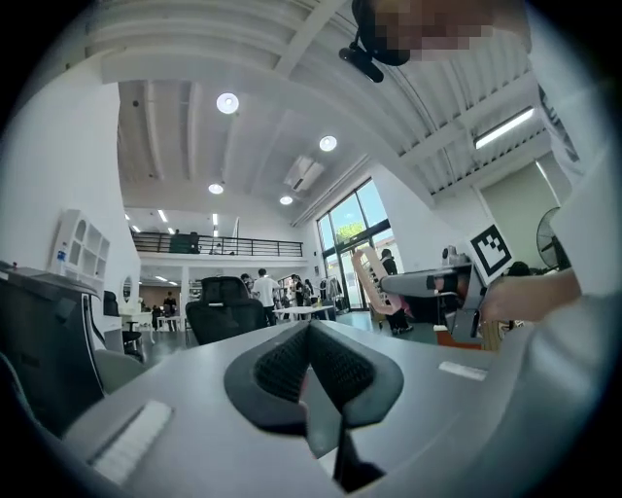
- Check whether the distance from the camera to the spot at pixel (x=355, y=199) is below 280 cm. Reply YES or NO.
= NO.
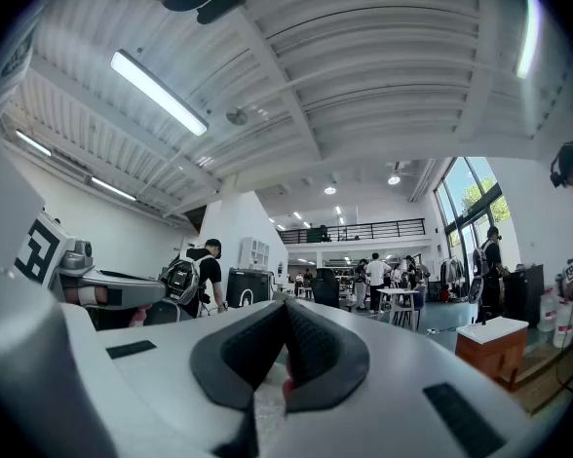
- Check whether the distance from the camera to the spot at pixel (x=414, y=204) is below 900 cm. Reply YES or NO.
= YES.
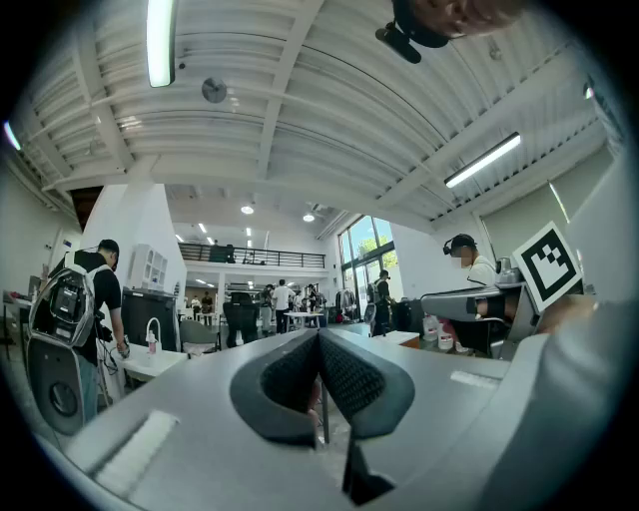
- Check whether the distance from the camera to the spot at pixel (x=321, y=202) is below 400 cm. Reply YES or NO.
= YES.
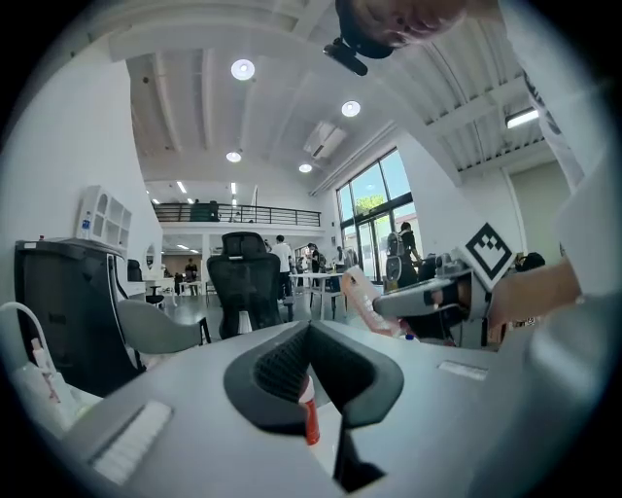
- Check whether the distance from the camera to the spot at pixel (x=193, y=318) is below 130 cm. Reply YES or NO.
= NO.
